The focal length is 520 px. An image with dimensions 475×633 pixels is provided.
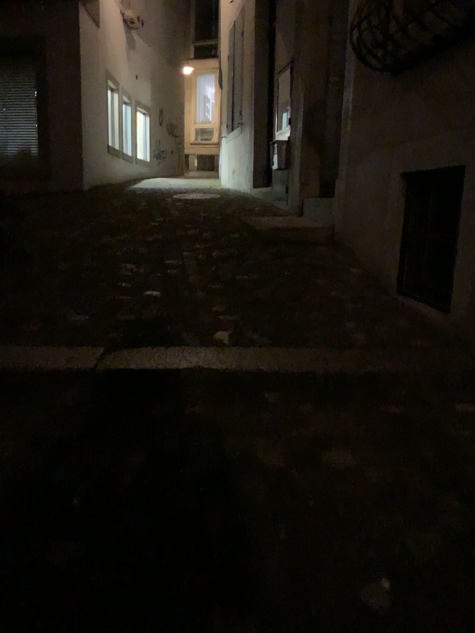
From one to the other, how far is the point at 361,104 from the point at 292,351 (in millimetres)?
2258

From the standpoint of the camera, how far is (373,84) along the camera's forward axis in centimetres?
355

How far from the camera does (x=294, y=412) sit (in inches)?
80.5

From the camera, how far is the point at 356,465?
1.78 meters

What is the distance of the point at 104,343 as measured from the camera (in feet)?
7.84

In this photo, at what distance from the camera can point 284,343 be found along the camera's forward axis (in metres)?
2.49

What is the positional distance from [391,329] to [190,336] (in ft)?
3.45

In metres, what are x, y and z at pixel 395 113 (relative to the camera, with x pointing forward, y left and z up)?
(3.22, -0.98, 1.21)

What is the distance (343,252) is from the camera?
164 inches

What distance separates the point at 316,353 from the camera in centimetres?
237

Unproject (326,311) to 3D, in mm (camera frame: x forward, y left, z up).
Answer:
(2938, -505, -11)

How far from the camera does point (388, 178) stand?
335 centimetres

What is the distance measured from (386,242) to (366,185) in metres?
0.53

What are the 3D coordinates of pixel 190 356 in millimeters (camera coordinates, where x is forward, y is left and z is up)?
(2264, 199, -201)

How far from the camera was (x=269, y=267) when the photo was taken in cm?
372
